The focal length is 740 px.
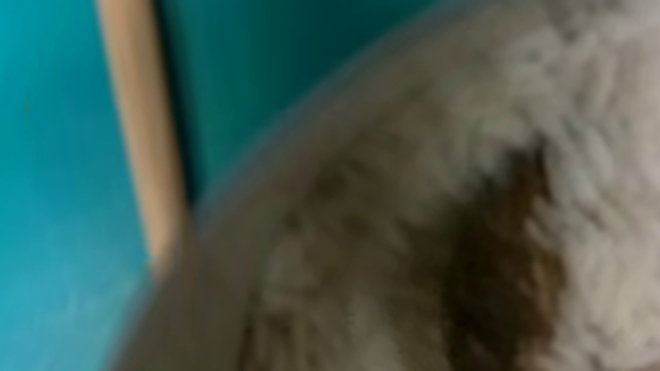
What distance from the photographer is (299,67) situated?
0.10 metres

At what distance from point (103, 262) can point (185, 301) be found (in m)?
0.02

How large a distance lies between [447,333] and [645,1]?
0.137 ft

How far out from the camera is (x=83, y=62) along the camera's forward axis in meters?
0.10

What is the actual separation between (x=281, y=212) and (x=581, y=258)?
34 mm

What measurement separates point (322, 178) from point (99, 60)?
34 mm

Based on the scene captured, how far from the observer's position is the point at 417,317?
0.09 metres

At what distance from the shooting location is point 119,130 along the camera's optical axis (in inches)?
3.88

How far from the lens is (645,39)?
0.09 meters

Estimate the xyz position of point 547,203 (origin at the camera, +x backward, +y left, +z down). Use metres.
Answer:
(-0.090, -0.024, 0.002)

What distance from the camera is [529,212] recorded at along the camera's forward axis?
3.55 inches

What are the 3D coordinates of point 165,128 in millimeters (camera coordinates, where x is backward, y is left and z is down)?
(-94, 21, -7)

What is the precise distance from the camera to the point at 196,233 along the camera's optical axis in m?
0.10

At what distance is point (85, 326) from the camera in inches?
4.16

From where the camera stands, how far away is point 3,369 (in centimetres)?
10.9

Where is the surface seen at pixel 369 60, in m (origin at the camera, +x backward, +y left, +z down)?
(-0.094, -0.004, -0.015)
